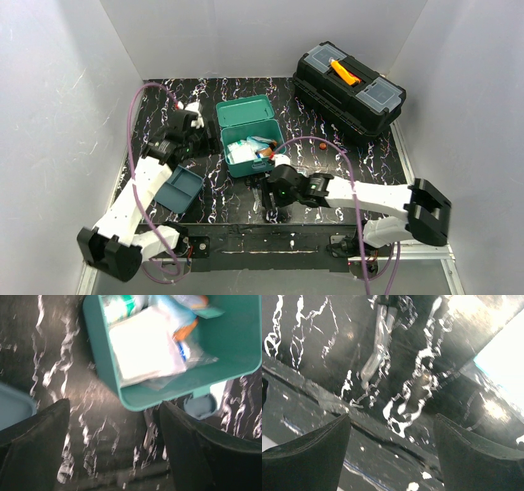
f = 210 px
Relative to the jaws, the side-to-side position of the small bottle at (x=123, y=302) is 1 centimeter to the right.
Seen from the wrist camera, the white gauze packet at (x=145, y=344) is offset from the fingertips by 4 centimeters to the right.
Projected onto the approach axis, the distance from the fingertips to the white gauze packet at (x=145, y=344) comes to 14 centimeters.
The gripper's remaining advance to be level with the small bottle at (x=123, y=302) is 18 centimeters.
